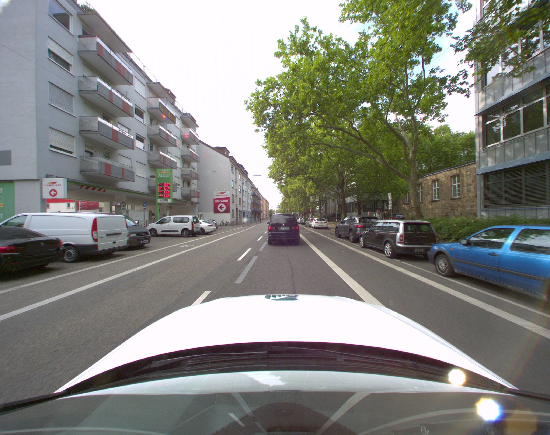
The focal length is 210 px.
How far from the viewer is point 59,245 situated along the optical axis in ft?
22.3

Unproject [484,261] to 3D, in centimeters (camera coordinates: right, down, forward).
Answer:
(422, 91, 423)

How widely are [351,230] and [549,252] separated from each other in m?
9.39

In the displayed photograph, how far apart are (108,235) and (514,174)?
22.9 metres

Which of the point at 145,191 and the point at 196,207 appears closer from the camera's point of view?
the point at 145,191

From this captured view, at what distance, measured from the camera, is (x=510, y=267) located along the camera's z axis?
3.75 meters

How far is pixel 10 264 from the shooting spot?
18.2ft

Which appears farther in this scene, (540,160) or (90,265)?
(540,160)

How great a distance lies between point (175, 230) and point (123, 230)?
809 centimetres

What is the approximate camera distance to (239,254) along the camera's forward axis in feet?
27.5

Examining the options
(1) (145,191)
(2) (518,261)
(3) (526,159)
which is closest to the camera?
(2) (518,261)

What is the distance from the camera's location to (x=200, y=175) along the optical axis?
37967 millimetres

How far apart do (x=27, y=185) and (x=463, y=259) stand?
20.9m

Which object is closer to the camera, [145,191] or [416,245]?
[416,245]

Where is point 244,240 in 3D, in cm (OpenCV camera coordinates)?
(-230, 158, 1369)

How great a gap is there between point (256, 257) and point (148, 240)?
753cm

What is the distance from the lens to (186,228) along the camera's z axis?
1727 cm

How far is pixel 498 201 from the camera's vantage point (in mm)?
12251

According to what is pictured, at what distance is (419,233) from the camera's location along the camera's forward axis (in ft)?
23.4

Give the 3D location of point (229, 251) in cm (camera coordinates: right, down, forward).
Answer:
(-227, 157, 943)

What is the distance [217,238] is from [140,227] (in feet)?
17.1

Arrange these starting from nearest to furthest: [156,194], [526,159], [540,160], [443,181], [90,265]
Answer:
1. [90,265]
2. [540,160]
3. [526,159]
4. [156,194]
5. [443,181]

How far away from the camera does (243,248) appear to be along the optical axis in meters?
10.2
